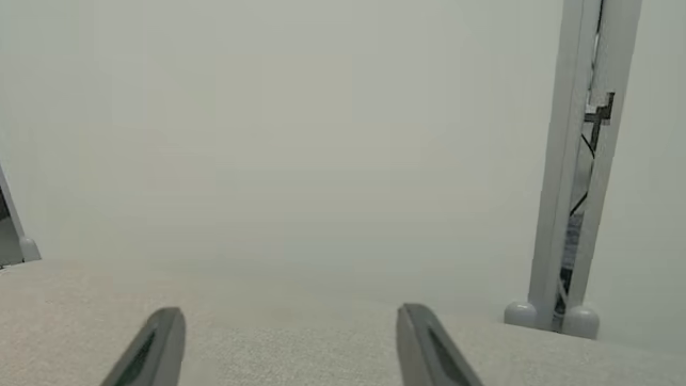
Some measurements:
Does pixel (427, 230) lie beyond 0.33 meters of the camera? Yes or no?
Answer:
Yes.
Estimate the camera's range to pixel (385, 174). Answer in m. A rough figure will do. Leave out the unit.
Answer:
0.71
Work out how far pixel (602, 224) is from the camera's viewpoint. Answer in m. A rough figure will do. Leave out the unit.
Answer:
0.65
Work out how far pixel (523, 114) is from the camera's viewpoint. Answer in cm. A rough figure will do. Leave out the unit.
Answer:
64
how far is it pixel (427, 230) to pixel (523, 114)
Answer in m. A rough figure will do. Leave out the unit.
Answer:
0.18
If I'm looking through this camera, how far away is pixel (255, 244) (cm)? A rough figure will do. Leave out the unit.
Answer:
83
